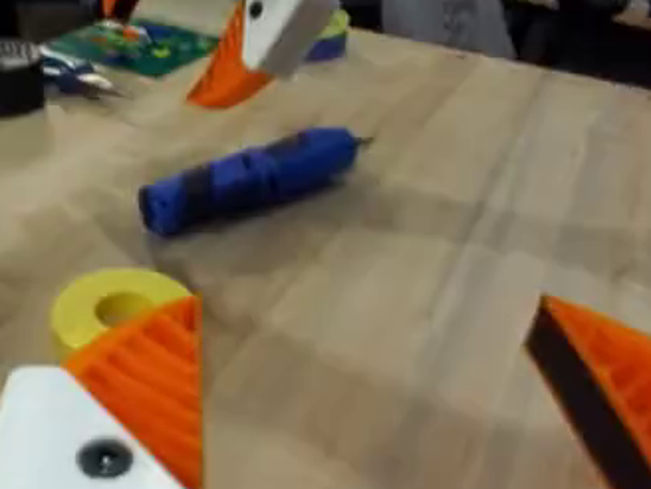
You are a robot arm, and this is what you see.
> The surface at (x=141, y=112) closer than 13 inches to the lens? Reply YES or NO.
NO
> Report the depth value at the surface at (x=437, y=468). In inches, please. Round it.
~15 inches
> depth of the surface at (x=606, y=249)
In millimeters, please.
~592 millimeters
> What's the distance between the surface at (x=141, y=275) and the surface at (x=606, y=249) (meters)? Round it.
~0.35 meters
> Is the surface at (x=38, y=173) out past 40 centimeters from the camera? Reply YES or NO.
YES
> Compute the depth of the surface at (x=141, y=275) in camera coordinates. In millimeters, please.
~452 millimeters
